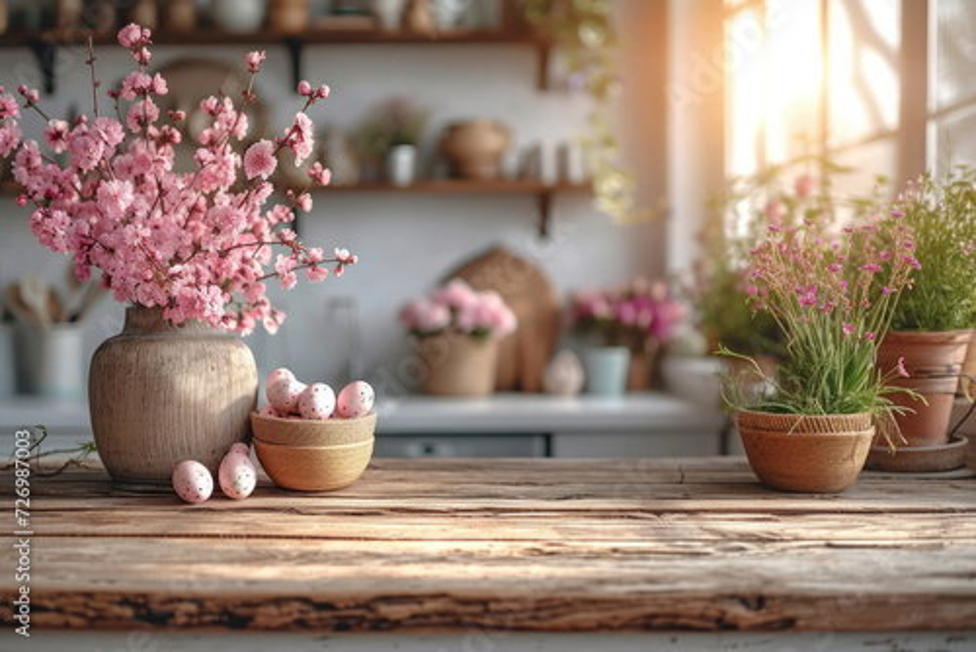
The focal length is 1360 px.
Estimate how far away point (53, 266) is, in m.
3.269
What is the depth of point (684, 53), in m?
3.202
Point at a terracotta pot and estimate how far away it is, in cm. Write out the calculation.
Position in the image: (168, 399)
Edges: (106, 469), (223, 332)
Size in pixels = sqrt((223 - 106)**2 + (469 - 332)**2) = 180 px
Actual size ~ 20.8 cm
Depth = focal length * actual size / size in pixels = 1360 * 20.8 / 180 = 157.2 cm
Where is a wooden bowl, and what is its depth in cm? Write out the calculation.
Position in the image: (313, 451)
Edges: (254, 449), (371, 451)
Size in pixels = sqrt((371 - 254)**2 + (451 - 449)**2) = 117 px
Actual size ~ 13.5 cm
Depth = focal length * actual size / size in pixels = 1360 * 13.5 / 117 = 156.9 cm
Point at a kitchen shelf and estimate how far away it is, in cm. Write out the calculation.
Position in the image: (475, 190)
Edges: (317, 190), (590, 192)
Size in pixels = sqrt((590 - 317)**2 + (192 - 190)**2) = 273 px
Actual size ~ 64.8 cm
Depth = focal length * actual size / size in pixels = 1360 * 64.8 / 273 = 322.8 cm
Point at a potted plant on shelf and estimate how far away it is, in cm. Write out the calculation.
Position in the image: (822, 352)
Edges: (797, 490), (844, 229)
Size in pixels = sqrt((844 - 797)**2 + (490 - 229)**2) = 265 px
Actual size ~ 31.1 cm
Depth = focal length * actual size / size in pixels = 1360 * 31.1 / 265 = 159.6 cm
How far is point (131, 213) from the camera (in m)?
1.549
